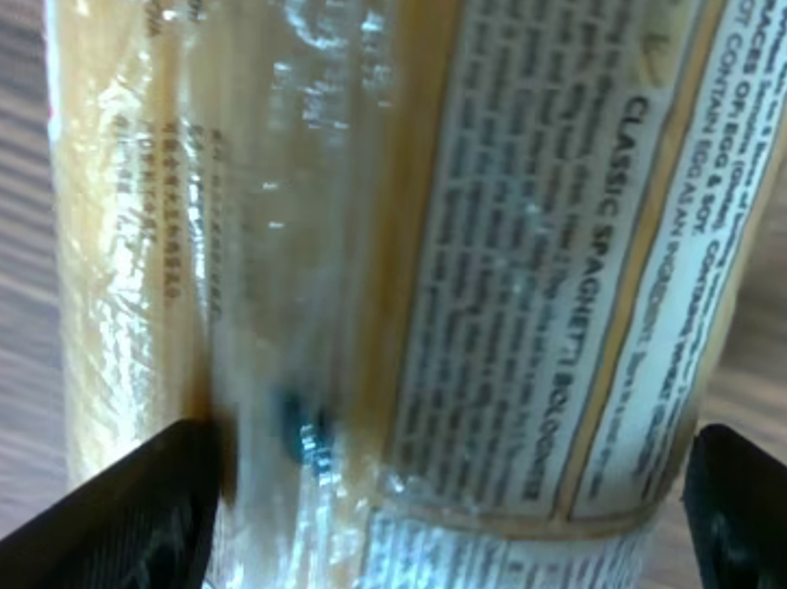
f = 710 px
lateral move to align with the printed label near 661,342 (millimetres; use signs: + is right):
+23
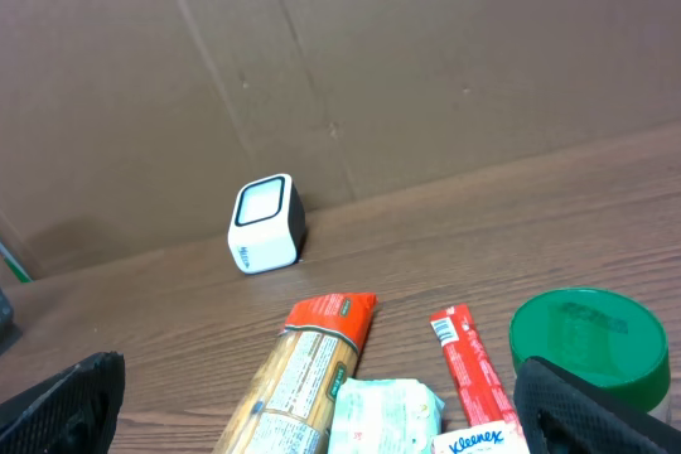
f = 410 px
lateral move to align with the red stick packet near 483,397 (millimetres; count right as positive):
+105
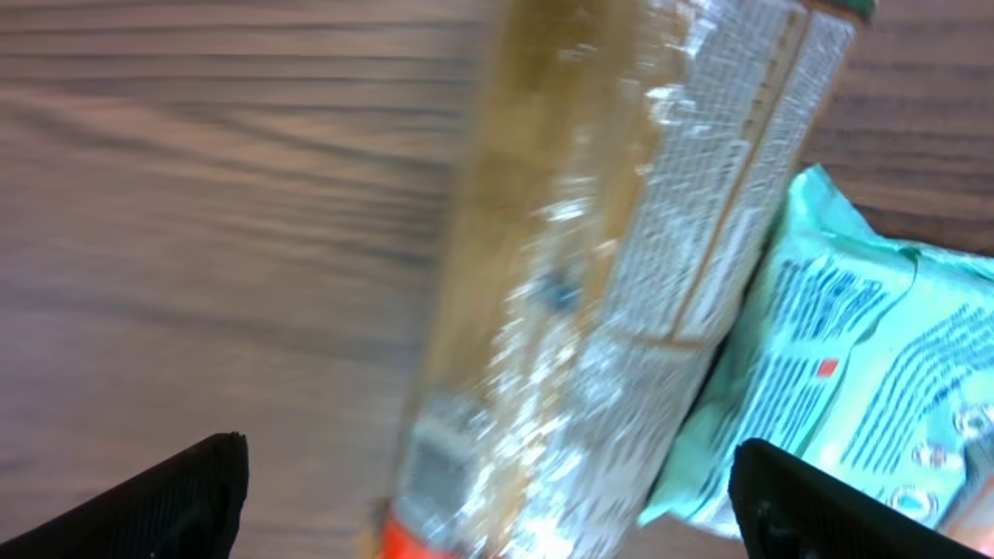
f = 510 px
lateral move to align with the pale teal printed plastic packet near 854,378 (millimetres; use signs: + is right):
+99
